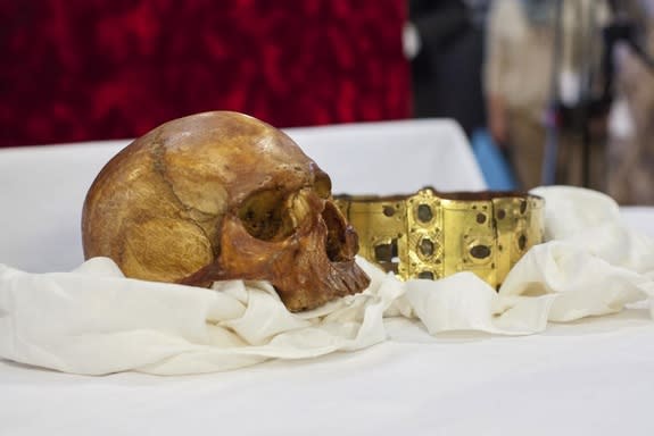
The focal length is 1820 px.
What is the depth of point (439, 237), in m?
1.241
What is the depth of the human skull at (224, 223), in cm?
112.9
